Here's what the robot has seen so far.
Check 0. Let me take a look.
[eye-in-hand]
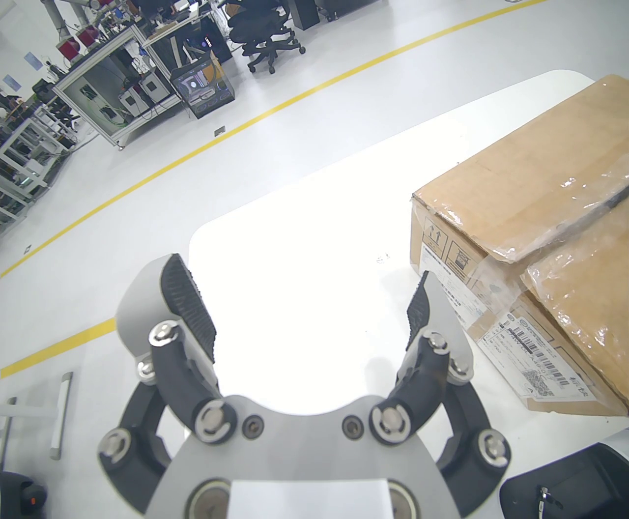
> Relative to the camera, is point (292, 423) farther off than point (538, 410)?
No
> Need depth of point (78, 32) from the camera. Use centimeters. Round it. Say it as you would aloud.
Two hundred twenty-nine centimetres
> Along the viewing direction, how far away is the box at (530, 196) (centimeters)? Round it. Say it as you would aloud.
Twenty-one centimetres
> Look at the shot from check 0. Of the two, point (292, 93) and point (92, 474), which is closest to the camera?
Point (92, 474)
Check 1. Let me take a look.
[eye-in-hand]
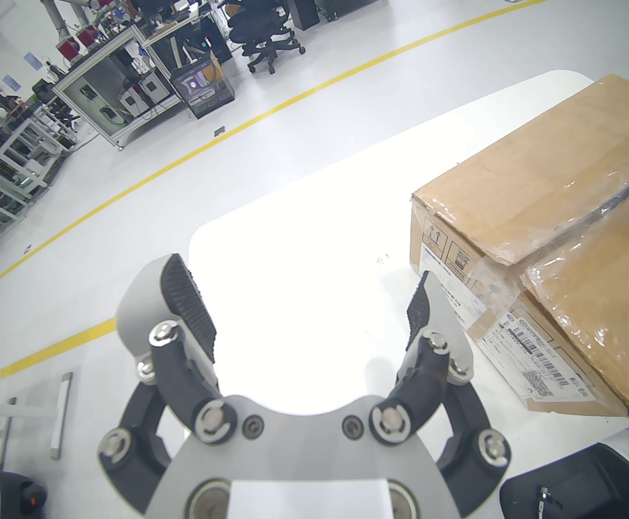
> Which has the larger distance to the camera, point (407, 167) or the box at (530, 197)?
Point (407, 167)
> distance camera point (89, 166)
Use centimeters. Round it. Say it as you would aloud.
Three hundred two centimetres
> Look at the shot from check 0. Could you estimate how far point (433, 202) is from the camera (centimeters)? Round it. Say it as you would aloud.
Twenty-four centimetres
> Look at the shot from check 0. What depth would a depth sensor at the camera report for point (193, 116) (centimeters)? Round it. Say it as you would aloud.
Two hundred fifty-five centimetres
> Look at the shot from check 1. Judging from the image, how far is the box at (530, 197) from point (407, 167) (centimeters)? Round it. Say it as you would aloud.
Thirty centimetres
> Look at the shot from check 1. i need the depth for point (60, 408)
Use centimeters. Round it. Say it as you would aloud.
One hundred twenty-four centimetres
